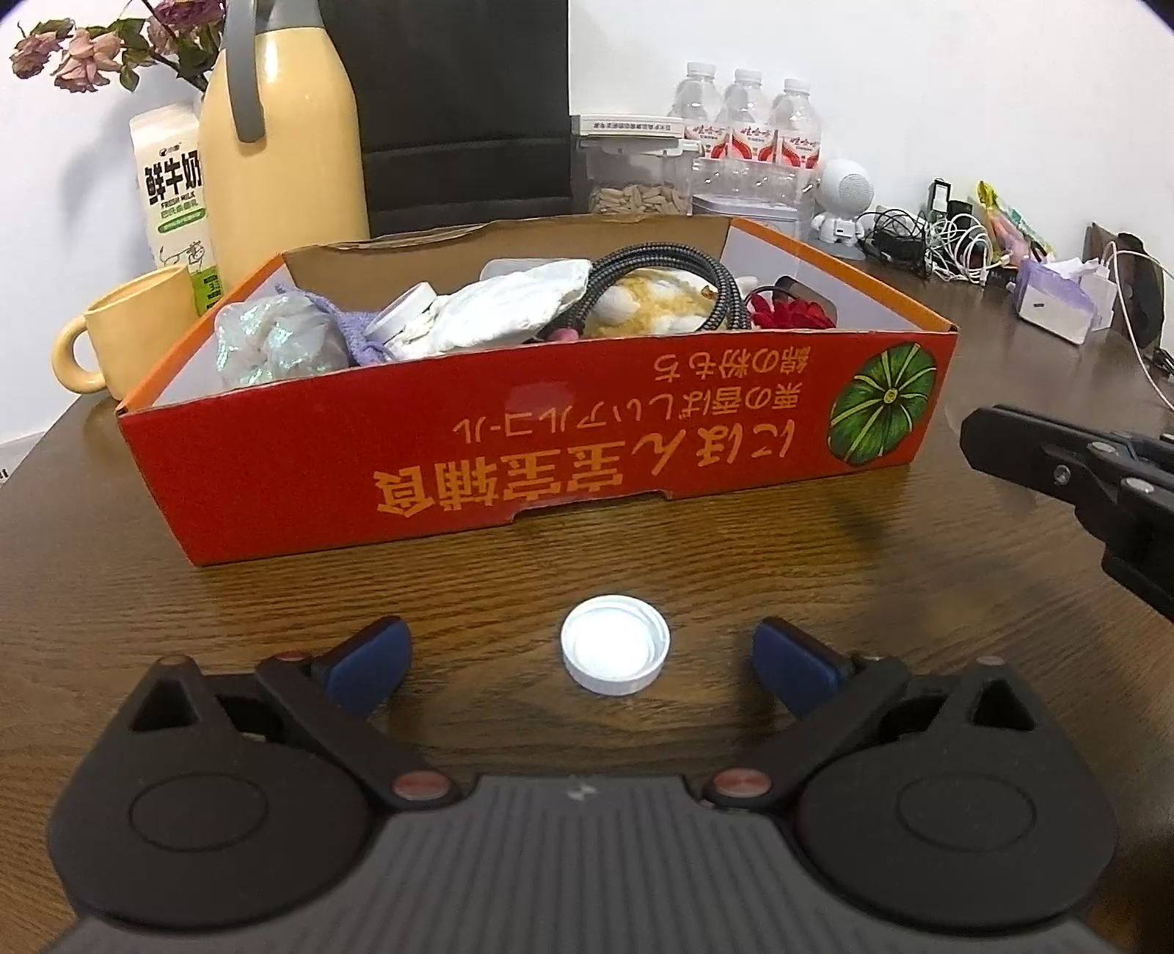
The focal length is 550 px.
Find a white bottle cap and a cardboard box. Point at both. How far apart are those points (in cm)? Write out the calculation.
White bottle cap: pixel (613, 637), depth ≈ 14.8 cm
Cardboard box: pixel (454, 442), depth ≈ 16.7 cm
Gap in the image plane ≈ 7.4 cm
Depth gap = 16.7 - 14.8 = 1.9 cm
Straight-line distance = sqrt(gap in the image plane^2 + depth gap^2) = sqrt(7.4^2 + 1.9^2) = 7.6 cm
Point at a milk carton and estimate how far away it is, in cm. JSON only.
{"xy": [165, 213], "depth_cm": 34.9}
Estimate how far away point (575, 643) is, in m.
0.147
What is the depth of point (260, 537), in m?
0.173
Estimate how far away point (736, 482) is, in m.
0.209
